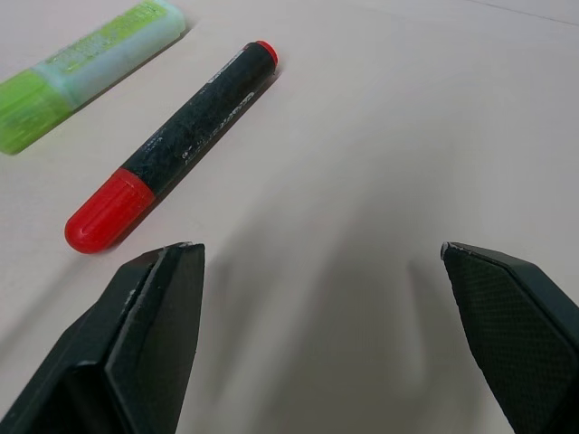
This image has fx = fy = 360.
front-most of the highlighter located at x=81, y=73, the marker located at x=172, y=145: the marker
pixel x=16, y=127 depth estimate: 14.1 cm
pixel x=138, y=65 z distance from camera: 17.2 cm
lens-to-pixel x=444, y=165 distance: 14.3 cm
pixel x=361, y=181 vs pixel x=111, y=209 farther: pixel x=361, y=181
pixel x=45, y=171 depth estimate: 13.9 cm
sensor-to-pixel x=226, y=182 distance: 13.9 cm
